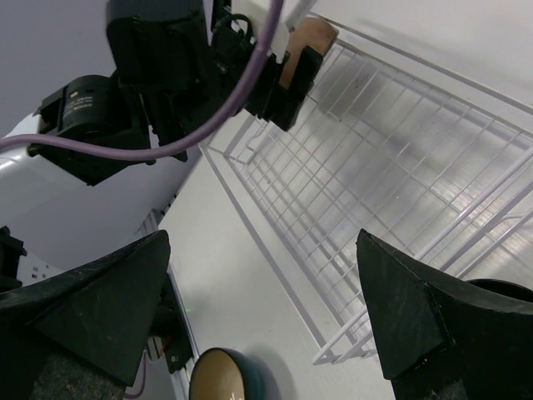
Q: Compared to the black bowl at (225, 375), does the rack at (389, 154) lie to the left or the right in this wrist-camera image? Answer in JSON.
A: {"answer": "right"}
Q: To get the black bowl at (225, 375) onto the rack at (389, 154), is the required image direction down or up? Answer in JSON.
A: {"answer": "up"}
